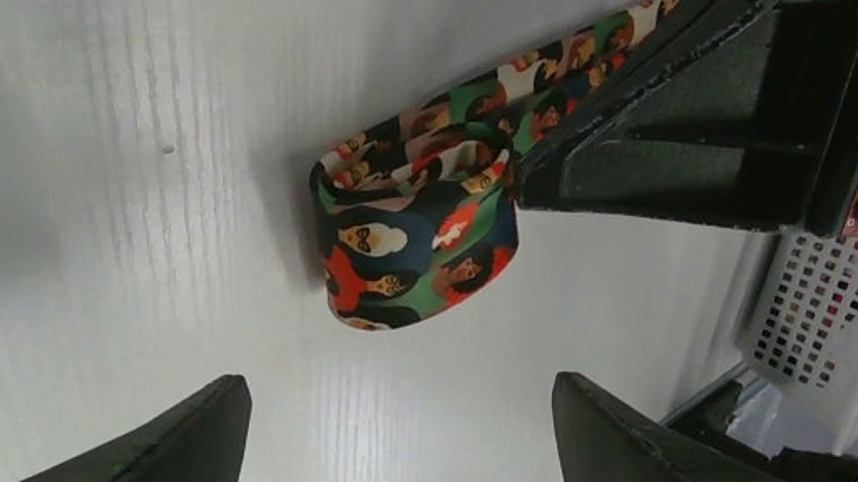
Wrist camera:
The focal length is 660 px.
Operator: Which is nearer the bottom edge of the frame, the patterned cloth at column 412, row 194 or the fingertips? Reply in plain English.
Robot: The fingertips are closer to the bottom edge than the patterned cloth at column 412, row 194.
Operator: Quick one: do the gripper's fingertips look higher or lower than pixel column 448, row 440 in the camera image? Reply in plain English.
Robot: The gripper's fingertips are higher in the camera image.
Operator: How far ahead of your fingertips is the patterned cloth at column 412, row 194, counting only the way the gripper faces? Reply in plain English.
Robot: Approx. 7.1 cm.
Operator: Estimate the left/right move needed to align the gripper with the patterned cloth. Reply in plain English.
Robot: I'd say 0.4 cm to the right.
